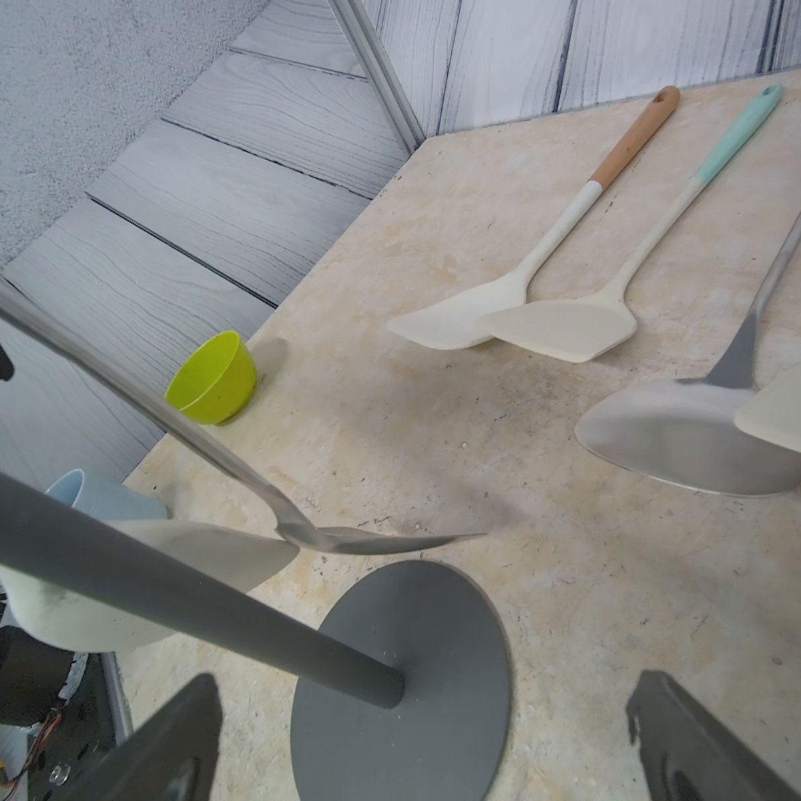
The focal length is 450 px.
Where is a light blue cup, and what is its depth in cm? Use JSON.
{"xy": [90, 493], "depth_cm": 40.4}
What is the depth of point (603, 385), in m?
0.29
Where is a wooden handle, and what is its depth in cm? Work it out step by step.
Position in the image: (664, 101)
Endpoints: (598, 181), (676, 88)
Apparent span = sqrt((676 - 598)**2 + (181 - 88)**2) = 121 px
Actual span ~ 11.0 cm
Distance from the camera = focal length * actual span / apparent span = 450 * 11.0 / 121 = 40.9 cm
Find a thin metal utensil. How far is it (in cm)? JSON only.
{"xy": [664, 429], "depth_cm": 22.6}
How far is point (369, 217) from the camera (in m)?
0.64
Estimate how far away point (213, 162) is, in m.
0.59
